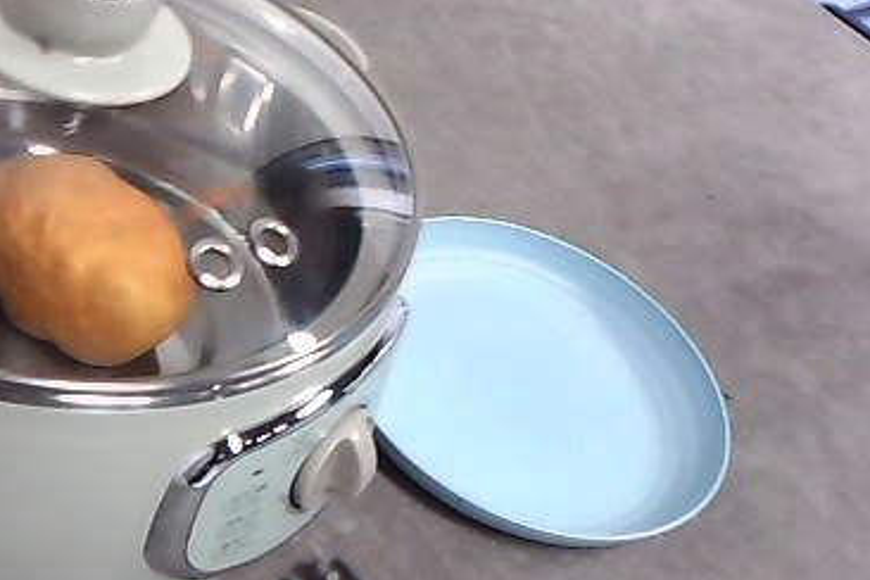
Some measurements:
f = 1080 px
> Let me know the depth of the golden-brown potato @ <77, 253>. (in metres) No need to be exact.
0.36m.
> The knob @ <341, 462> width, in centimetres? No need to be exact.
It's about 3cm across.
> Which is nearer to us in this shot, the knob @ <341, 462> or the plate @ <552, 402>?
Going with the knob.
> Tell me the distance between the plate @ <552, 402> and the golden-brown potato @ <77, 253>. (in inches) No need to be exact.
Looks like 10in.
